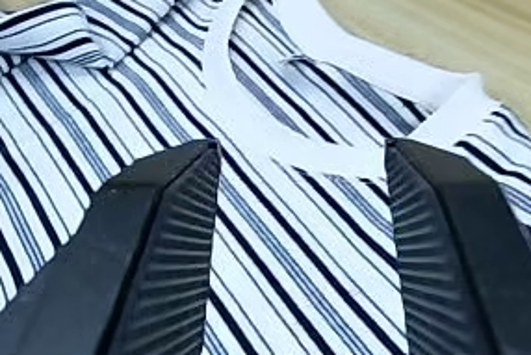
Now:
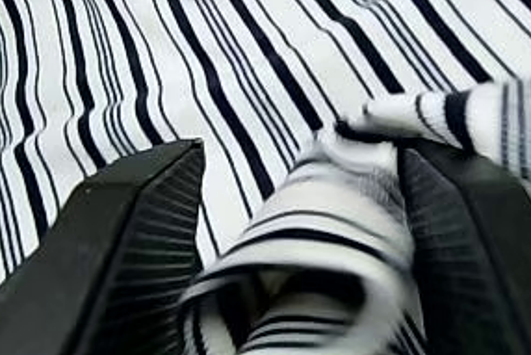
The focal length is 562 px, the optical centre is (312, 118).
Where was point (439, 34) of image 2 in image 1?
[99, 137]
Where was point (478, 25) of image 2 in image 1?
[115, 129]
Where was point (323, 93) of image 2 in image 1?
[33, 171]
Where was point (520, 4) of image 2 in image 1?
[136, 119]
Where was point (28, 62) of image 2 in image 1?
out of view
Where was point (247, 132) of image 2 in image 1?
out of view
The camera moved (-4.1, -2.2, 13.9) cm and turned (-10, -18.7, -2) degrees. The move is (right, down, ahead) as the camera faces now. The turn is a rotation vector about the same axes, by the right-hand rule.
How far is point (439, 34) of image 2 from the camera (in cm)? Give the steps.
In image 1: (99, 137)
Lens distortion: small
With the camera's turn undone = (99, 137) rotated by (10, 18.7, 2) degrees = (292, 36)
Disparity in x = 292 − 439 = -147 px
Pixels from centre = 292 − 312 = -20 px
Depth = (focal length × move right − pixels from centre × move ahead) / disparity = (562 × (-4.1) − (-20) × 13.9) / (-147) = (-2304.2 − (-278)) / (-147) = -2026.2 / (-147) = 13.8 cm
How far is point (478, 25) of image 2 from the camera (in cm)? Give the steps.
In image 1: (115, 129)
Lens distortion: small
With the camera's turn undone = (115, 129) rotated by (10, 18.7, 2) degrees = (307, 28)
Disparity in x = 307 − 478 = -171 px
Pixels from centre = 307 − 312 = -5 px
Depth = (focal length × move right − pixels from centre × move ahead) / disparity = (562 × (-4.1) − (-5) × 13.9) / (-171) = (-2304.2 − (-69.5)) / (-171) = -2234.7 / (-171) = 13.1 cm
